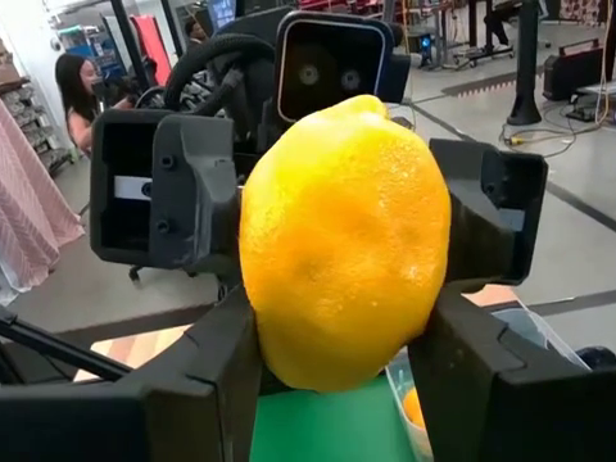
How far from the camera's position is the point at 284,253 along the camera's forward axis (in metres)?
0.083

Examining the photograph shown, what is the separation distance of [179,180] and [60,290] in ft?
9.456

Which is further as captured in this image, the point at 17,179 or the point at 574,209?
the point at 17,179

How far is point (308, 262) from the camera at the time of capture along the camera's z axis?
83 millimetres

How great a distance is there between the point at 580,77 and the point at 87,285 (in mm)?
4188

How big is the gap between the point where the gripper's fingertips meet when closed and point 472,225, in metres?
0.056

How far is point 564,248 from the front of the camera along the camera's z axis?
2.047 metres

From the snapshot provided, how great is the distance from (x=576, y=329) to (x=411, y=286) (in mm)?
1846

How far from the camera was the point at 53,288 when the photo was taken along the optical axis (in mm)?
2603

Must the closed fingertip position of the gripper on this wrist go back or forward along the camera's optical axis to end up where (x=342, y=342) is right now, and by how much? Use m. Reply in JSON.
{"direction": "back", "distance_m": 0.026}

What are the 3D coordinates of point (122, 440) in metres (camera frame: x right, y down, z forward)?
(-0.016, 0.018, 0.035)

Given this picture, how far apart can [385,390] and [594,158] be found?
2.950 m

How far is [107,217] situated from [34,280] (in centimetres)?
313.8

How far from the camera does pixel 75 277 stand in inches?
105.40

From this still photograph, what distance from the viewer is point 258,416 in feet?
1.853

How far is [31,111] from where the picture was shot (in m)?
4.161

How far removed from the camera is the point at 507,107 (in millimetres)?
3891

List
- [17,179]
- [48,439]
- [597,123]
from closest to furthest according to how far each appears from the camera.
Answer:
[48,439]
[17,179]
[597,123]

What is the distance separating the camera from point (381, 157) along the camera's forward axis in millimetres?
84

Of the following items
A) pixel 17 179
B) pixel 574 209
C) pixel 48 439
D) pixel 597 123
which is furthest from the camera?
pixel 597 123

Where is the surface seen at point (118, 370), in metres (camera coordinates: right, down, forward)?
(-0.265, 0.195, 0.557)

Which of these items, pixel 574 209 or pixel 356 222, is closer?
pixel 356 222

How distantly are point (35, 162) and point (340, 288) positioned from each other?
3.550m

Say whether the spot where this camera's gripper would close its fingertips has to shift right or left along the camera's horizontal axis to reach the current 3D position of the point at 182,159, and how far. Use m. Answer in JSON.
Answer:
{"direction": "left", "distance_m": 0.050}

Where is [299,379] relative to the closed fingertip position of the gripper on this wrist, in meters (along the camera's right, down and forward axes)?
(-0.004, 0.015, -0.017)

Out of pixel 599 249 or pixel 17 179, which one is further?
pixel 17 179

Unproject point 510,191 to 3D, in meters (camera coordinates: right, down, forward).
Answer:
(0.081, -0.016, 0.173)
